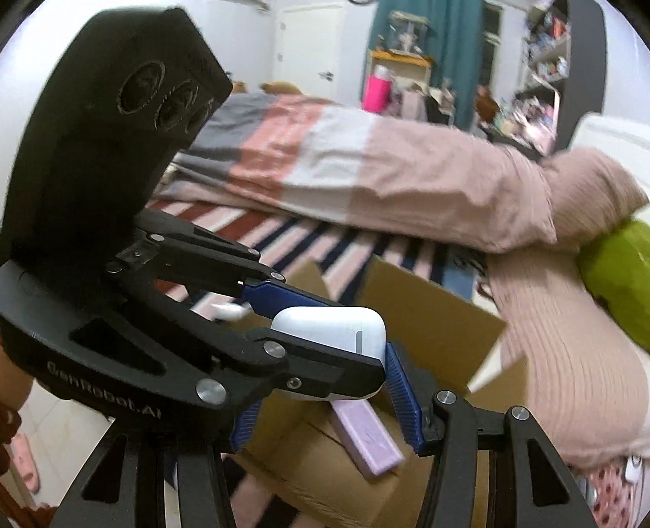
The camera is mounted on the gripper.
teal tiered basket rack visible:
NO
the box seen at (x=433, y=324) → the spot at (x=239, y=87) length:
93.6 cm
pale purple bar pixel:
(x=368, y=438)
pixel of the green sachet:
no green sachet in this image
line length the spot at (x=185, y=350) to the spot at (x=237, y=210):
61.4 cm
